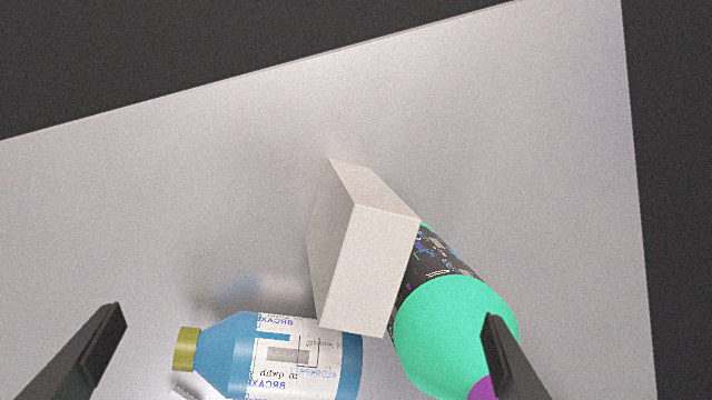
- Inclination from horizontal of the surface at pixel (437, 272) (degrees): 90
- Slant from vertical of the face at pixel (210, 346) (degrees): 37
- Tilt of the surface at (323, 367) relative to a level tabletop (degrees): 26
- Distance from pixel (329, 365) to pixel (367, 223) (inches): 6
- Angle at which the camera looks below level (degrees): 73
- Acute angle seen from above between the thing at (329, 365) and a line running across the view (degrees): 12
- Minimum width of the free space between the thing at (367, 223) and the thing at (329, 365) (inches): 2
